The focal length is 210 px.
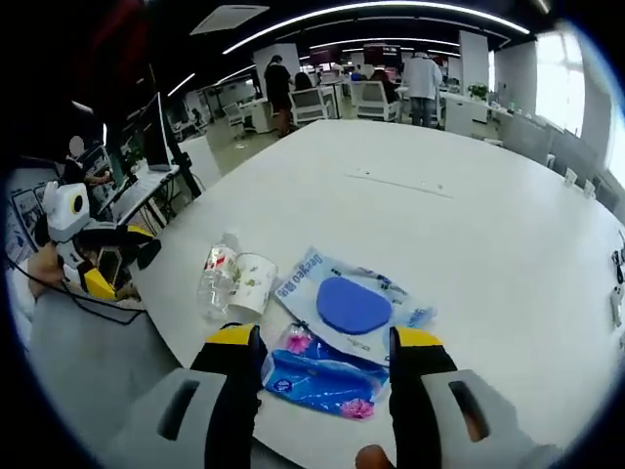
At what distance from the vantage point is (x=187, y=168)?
62.0 cm

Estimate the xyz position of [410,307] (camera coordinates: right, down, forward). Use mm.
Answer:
(119, 93, 246)

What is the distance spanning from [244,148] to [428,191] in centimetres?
376.2

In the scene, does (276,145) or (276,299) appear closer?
(276,299)

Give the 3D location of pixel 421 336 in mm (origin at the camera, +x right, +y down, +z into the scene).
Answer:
(50, 49, 86)

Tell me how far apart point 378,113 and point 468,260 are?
99.79 inches

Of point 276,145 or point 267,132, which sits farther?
point 267,132

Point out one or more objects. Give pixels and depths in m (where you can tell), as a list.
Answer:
- stand (183, 168)
- disc pack (352, 305): 0.262 m
- blue packet (316, 376): 0.201 m

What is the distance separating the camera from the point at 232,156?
124.84 inches

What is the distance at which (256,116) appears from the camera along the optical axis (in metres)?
3.695

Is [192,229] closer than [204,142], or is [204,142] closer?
[192,229]

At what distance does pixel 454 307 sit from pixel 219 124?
5.853 metres

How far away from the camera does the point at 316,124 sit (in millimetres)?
1002

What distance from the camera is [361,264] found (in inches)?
12.94

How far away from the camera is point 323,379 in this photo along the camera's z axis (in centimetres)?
19.8

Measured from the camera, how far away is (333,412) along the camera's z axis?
172mm

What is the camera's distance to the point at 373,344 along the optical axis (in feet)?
0.698

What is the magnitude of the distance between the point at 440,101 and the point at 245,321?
3.192 meters
